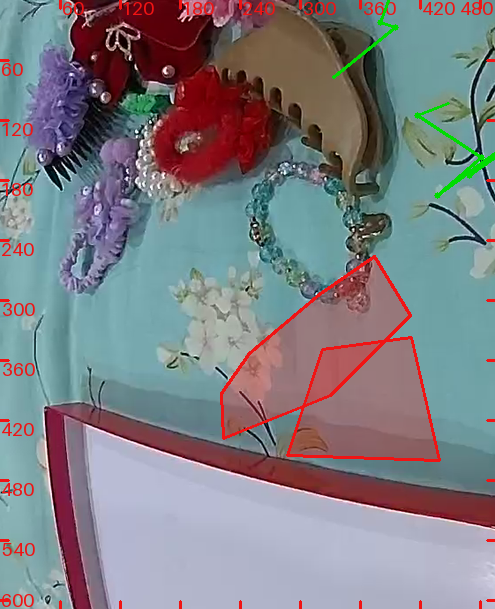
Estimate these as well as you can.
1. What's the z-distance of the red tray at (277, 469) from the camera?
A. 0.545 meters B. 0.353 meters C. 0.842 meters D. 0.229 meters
D
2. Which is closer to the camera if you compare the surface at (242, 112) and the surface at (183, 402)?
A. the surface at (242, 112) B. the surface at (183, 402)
A
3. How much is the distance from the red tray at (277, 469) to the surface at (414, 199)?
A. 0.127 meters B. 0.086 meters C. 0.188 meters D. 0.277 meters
A
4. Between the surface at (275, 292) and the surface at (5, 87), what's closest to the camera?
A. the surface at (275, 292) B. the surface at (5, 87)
A
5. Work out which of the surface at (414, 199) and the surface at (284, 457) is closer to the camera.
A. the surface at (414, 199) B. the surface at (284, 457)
A
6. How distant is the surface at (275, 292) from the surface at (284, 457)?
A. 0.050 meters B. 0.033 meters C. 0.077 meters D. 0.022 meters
C
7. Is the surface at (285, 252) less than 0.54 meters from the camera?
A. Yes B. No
A
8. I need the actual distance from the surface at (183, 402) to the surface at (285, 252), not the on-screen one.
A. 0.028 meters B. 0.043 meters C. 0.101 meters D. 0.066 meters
C
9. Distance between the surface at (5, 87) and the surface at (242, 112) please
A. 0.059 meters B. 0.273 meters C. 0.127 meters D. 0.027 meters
B
